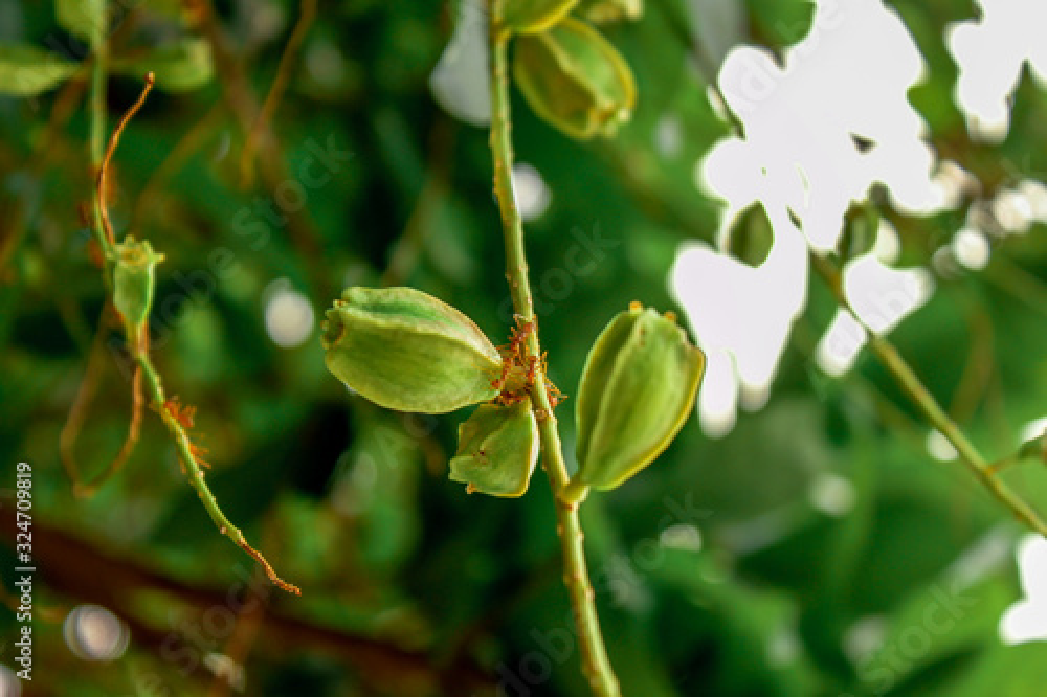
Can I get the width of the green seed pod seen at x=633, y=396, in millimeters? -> The green seed pod seen at x=633, y=396 is approximately 13 mm in width.
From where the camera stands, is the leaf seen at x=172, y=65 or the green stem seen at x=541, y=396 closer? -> The nearer to the camera, of the leaf seen at x=172, y=65 and the green stem seen at x=541, y=396, is the green stem.
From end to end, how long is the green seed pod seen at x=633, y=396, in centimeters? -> Based on the photo, the length of the green seed pod seen at x=633, y=396 is estimated at 2.3 cm.
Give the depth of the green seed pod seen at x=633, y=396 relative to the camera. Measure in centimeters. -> Seen from the camera, the green seed pod seen at x=633, y=396 lies at a depth of 18.2 cm.
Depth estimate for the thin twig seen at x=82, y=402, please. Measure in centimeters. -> The thin twig seen at x=82, y=402 sits 28.1 cm from the camera.
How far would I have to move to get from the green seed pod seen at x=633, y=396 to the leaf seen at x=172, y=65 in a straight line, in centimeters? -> Going straight from the green seed pod seen at x=633, y=396 to the leaf seen at x=172, y=65 covers 11.5 cm.
